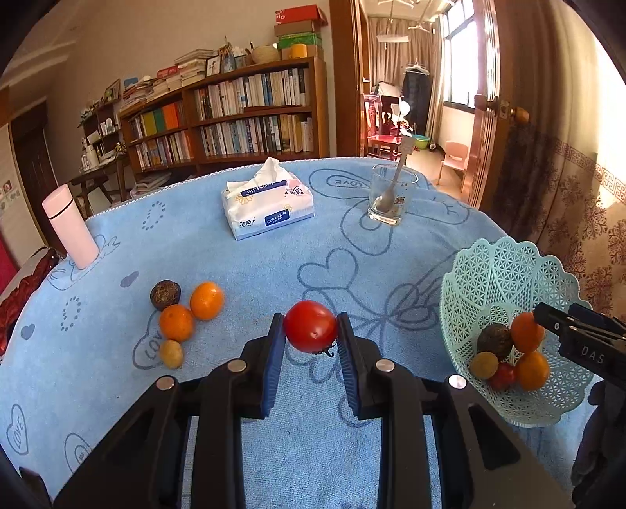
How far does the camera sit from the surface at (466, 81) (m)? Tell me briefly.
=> The estimated depth of the surface at (466, 81) from the camera is 2.224 metres.
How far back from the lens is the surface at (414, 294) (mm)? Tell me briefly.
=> The surface at (414, 294) lies at roughly 250 millimetres from the camera.
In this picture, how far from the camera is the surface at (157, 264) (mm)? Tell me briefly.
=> The distance between the lens and the surface at (157, 264) is 302 millimetres.
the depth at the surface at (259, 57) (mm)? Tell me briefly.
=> The range from the camera to the surface at (259, 57) is 873 millimetres.
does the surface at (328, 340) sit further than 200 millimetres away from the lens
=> No
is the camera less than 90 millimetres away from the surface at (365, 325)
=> No
